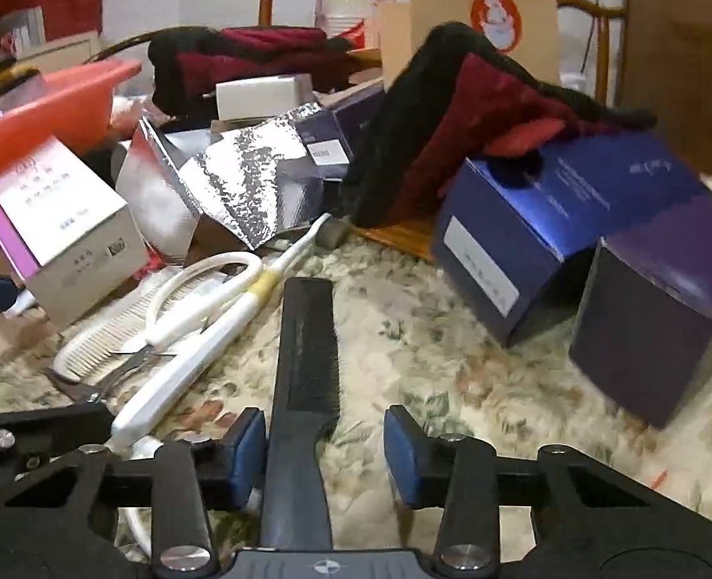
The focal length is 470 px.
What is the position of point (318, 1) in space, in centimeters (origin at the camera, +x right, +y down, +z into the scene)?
(-4.3, -37.1, 53.4)

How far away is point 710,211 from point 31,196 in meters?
0.36

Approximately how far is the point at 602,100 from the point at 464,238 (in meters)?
1.22

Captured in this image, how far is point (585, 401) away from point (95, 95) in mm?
339

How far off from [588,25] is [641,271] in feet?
4.66

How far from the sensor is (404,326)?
21.8 centimetres

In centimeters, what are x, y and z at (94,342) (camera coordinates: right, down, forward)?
(-12.2, 2.5, 19.9)

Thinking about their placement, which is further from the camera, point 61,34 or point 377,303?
point 61,34

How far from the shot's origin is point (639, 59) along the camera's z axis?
43.35 inches

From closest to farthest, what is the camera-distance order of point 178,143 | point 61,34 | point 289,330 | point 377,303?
point 289,330
point 377,303
point 178,143
point 61,34

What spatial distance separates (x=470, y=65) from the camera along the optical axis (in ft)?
0.57

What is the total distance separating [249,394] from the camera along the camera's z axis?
18.3cm

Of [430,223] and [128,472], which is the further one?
[430,223]

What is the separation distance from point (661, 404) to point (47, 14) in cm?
182.7

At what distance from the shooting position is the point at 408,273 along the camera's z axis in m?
0.26

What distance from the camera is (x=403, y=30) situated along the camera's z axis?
0.24m

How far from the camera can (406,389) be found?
0.610ft

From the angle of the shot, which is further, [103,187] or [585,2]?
[585,2]

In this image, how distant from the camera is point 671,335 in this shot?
0.15 metres

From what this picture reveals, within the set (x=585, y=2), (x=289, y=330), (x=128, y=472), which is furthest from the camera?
(x=585, y=2)

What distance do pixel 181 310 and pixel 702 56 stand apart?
116.1cm

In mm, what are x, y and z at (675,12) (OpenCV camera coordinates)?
(802, -683, 829)

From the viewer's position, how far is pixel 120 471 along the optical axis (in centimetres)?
7.7
